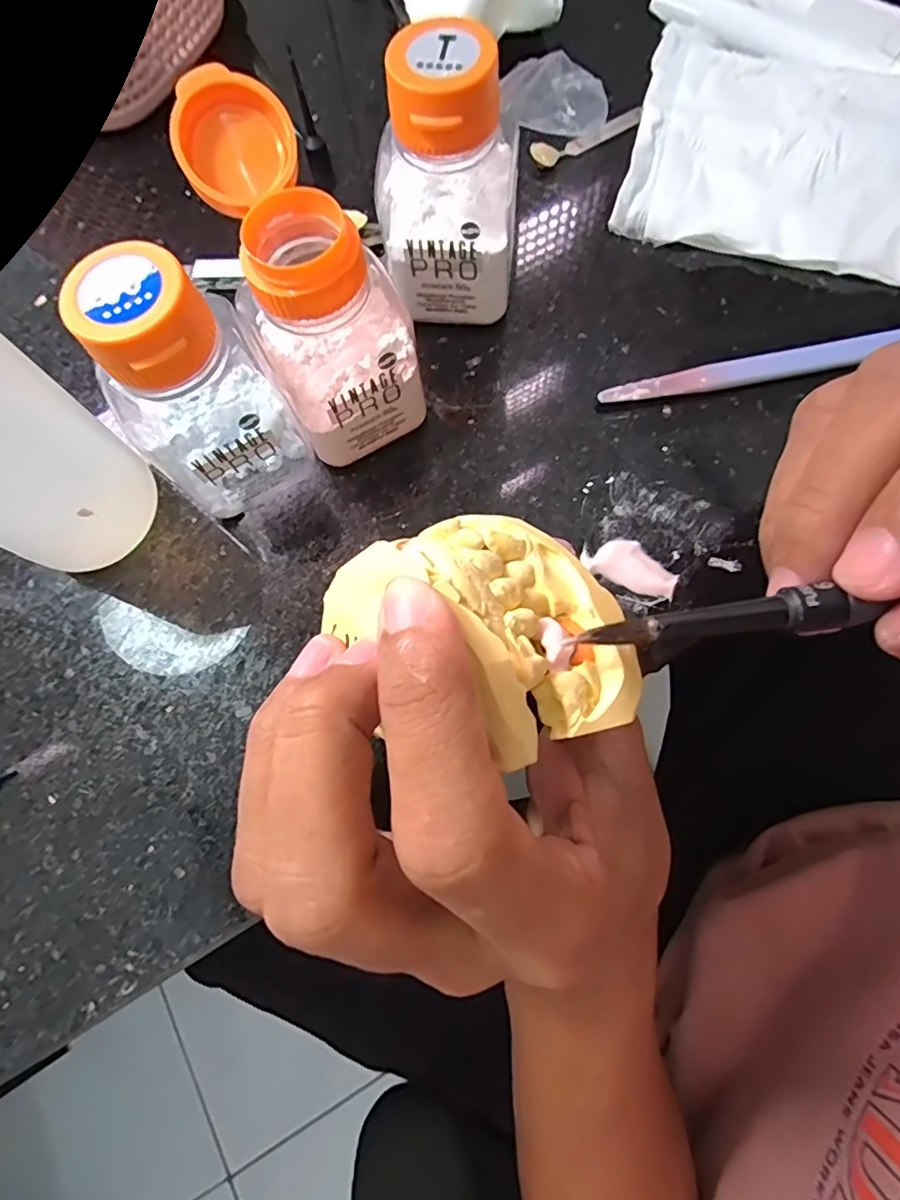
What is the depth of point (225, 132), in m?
0.135
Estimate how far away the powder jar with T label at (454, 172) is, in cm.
17.3
